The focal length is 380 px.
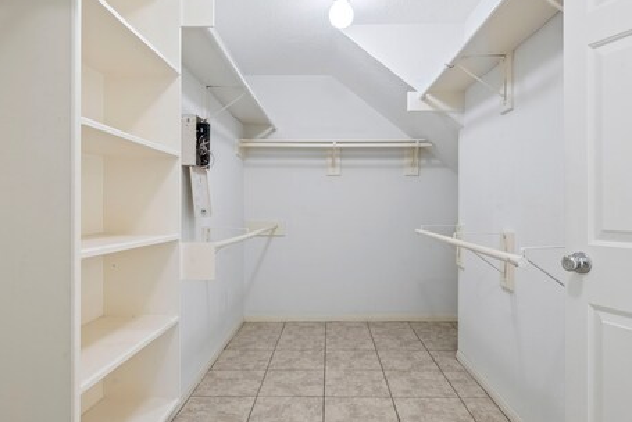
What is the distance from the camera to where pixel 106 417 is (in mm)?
1309

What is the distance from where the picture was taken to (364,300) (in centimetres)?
377

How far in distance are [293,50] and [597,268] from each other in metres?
2.74

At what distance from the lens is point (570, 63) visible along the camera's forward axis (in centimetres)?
123

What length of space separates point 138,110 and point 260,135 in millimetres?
2340

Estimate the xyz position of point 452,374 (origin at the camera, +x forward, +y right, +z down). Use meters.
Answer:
(2.52, 0.91, 1.09)

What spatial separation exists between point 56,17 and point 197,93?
1.55 m

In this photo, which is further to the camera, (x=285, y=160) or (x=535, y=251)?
(x=285, y=160)

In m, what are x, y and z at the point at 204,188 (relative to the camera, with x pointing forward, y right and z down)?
(2.33, -0.68, -0.14)

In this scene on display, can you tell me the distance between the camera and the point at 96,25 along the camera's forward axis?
108cm

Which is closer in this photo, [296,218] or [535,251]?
[535,251]

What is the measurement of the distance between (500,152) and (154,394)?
2027mm

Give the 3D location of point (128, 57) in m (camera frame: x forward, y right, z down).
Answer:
(1.28, -0.62, -0.51)

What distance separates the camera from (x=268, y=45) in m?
3.08

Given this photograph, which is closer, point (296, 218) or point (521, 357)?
point (521, 357)

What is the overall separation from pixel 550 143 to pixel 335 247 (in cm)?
243

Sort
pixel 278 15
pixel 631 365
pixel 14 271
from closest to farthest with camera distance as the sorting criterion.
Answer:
pixel 14 271
pixel 631 365
pixel 278 15

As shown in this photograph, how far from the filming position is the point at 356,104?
3.78 metres

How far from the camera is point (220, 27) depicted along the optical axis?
8.94ft

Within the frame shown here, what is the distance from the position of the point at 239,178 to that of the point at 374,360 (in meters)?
2.00

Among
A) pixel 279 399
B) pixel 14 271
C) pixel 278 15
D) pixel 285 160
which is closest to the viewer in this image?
pixel 14 271

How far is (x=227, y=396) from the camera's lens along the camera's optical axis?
7.30 ft

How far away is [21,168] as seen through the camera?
34.5 inches
